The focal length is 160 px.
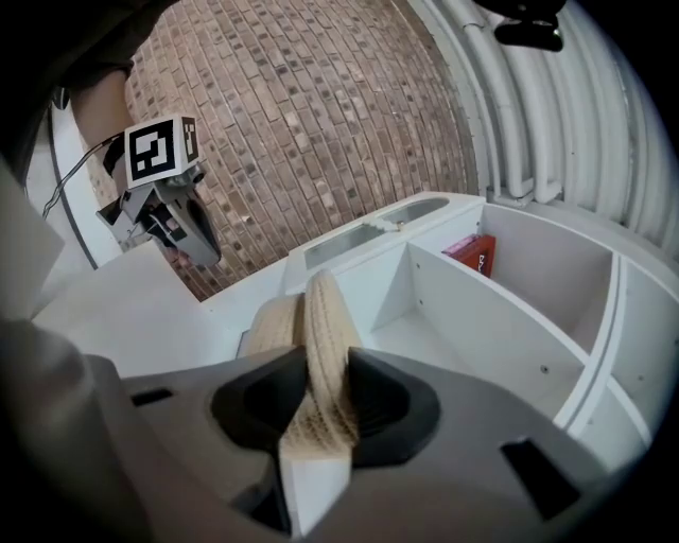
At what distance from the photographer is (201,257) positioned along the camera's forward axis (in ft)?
0.587

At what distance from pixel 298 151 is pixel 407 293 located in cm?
67.1

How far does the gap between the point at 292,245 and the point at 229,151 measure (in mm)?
499

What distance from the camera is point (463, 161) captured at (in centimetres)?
68.7

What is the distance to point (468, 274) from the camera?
0.210 metres

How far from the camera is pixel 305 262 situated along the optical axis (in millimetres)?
463

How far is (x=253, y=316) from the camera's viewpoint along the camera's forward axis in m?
0.703

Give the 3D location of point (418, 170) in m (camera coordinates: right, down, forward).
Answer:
(0.447, -0.506, 0.681)

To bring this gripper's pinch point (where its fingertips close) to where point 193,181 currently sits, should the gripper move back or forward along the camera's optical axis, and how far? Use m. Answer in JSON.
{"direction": "forward", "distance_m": 0.046}

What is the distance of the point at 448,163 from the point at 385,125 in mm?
433

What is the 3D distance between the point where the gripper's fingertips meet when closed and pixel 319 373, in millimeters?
20

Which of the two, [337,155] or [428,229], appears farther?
[337,155]

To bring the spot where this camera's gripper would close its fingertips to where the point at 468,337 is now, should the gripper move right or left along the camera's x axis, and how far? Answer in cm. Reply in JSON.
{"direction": "right", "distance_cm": 28.9}

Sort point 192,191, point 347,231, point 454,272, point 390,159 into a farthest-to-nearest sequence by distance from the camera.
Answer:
1. point 390,159
2. point 347,231
3. point 454,272
4. point 192,191

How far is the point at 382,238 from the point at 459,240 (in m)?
0.256

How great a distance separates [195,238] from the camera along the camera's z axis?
0.521 ft

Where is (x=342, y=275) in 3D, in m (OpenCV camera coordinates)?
(0.026, 0.014, 0.364)

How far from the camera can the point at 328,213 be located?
27.88 inches

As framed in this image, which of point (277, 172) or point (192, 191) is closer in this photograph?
point (192, 191)

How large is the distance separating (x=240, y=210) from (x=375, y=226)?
56.3cm

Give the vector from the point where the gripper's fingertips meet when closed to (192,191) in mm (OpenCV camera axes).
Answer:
(-192, -165, 67)

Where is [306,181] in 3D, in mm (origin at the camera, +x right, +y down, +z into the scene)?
(-105, -371, 626)

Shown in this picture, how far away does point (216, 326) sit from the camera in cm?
67.9

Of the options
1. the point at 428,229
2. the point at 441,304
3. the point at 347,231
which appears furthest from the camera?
the point at 347,231

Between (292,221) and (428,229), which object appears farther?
(292,221)

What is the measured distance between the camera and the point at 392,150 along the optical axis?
2.029ft

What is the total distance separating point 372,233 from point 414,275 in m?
0.171
